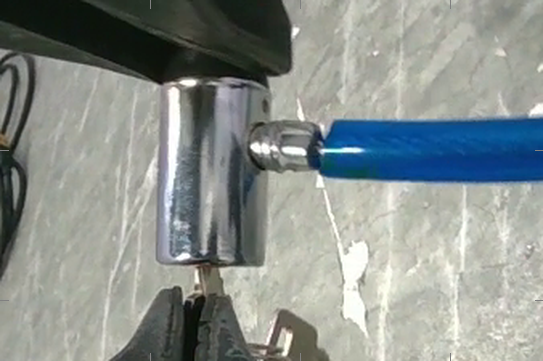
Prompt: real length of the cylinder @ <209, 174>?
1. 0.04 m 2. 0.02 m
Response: 1.

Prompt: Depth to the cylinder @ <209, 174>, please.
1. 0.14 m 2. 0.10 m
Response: 1.

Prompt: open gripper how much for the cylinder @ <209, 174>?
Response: 0.02 m.

